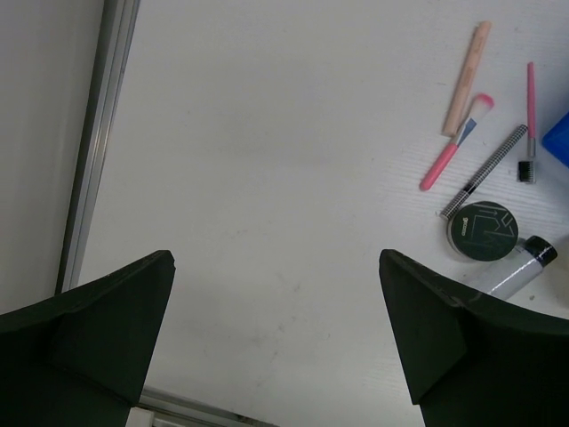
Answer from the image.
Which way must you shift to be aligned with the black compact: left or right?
That's right.
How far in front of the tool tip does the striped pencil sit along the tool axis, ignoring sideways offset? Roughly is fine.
The striped pencil: 194 millimetres.
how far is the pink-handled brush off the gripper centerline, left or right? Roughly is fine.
Maybe 190 millimetres to the right.
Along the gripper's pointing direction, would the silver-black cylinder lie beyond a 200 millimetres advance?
no
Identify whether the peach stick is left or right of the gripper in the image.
right
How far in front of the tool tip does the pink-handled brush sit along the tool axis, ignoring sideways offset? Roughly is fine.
I'd say 218 millimetres.
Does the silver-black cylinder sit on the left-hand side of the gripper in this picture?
no
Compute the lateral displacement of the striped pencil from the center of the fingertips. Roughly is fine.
Estimate: 221 millimetres to the right.
